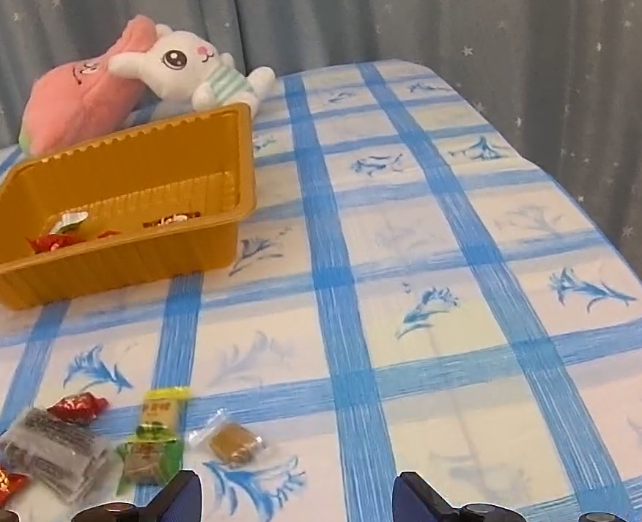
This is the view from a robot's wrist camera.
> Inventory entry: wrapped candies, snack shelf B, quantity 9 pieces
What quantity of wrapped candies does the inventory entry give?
9 pieces
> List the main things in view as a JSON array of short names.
["pink plush", "white rabbit plush", "yellow-orange bin", "wrapped candies and snacks", "checked tablecloth", "grey curtain with stars", "gripper fingers"]
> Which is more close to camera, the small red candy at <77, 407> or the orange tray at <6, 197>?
The small red candy, it seems.
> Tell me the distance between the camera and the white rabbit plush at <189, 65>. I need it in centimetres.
60.7 centimeters or so.
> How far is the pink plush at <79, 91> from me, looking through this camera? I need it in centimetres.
It's roughly 62.8 centimeters from the lens.
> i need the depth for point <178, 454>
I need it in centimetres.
Depth: 28.7 centimeters.
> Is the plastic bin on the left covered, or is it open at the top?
Open at the top
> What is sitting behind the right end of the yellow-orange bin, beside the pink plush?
A white rabbit plush toy
